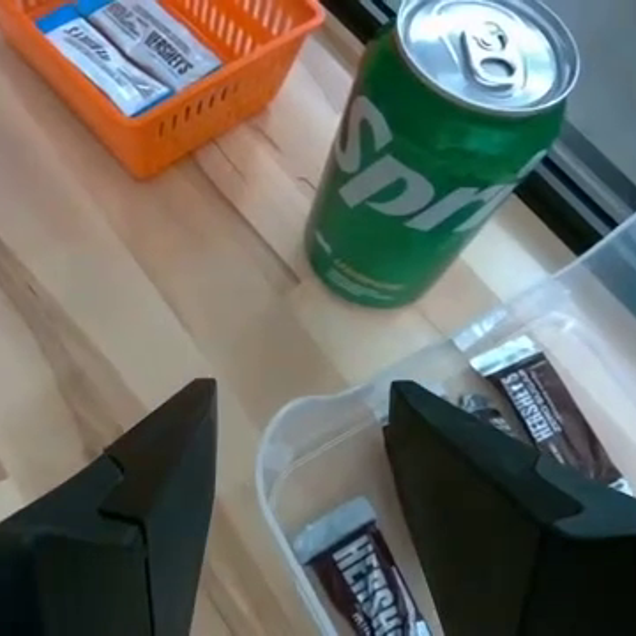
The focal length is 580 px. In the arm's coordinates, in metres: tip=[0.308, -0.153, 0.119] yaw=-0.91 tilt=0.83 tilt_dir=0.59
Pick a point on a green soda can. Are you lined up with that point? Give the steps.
Green soda can: at (451, 122)
Spot straight below the gripper: (266, 512)
Gap right in the picture ≈ 0.042 m
Gap up in the picture ≈ 0.086 m
Picture right, in the arm's axes = (cos(yaw), sin(yaw)) = (cos(-0.91), sin(-0.91)) = (0.614, -0.790)
Picture up, in the arm's axes = (-sin(yaw), cos(yaw)) = (0.790, 0.614)
Move = gap right * picture right + gap up * picture up = 0.042 * (0.614, -0.790) + 0.086 * (0.790, 0.614) = (0.094, 0.020) m
Target = tip + move = (0.308, -0.153) + (0.094, 0.020) = (0.402, -0.133) m
Distance to move = sqrt(0.094^2 + 0.020^2) = 0.096 m
Lined up (within 0.02 m)? 0.096 >= 0.02, so no
